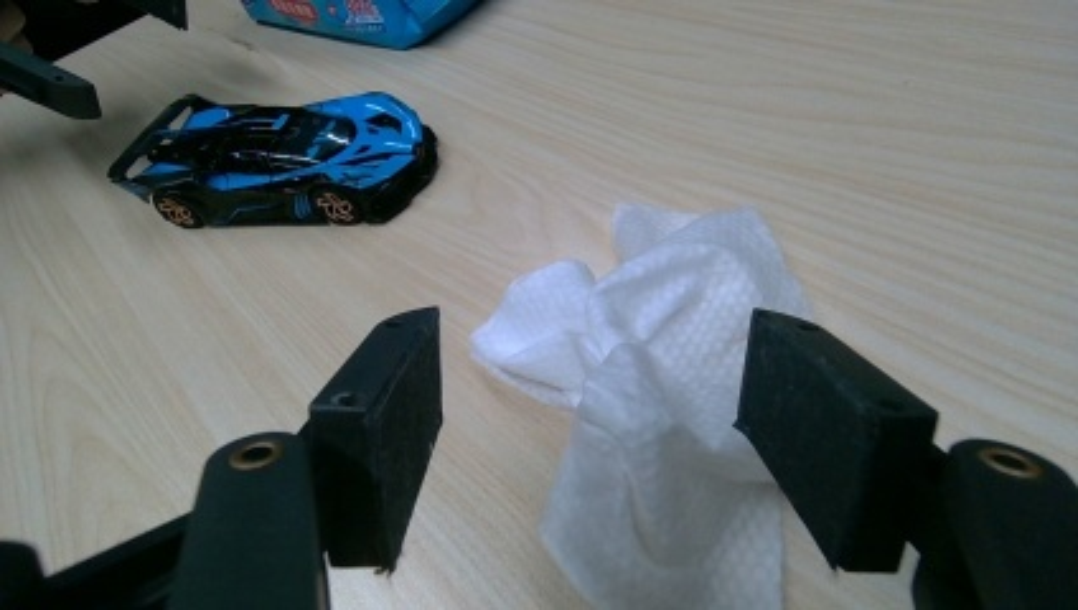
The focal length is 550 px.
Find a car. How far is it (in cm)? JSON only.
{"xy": [326, 161], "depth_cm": 24.1}
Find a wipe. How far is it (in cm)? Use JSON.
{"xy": [687, 489], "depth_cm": 12.5}
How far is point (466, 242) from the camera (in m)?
0.22
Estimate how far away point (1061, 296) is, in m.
0.15
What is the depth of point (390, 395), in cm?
7.3
